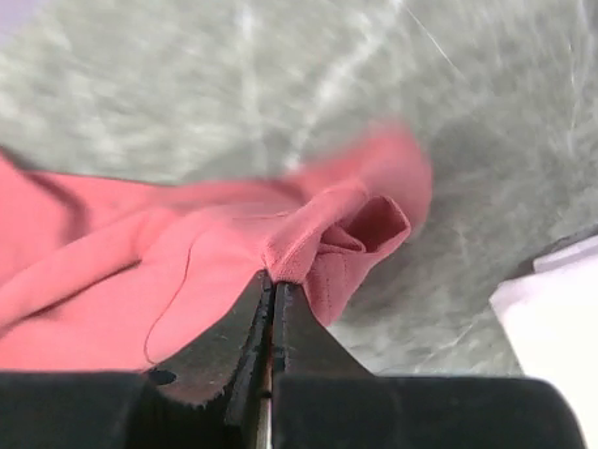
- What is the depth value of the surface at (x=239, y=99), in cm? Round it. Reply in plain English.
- The surface at (x=239, y=99) sits 40 centimeters from the camera.
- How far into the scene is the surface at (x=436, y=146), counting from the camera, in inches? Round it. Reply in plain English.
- Looking through the camera, the surface at (x=436, y=146) is about 13 inches away.
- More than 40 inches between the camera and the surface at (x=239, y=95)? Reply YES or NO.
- NO.
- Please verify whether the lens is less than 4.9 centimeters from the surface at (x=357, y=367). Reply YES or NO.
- NO.
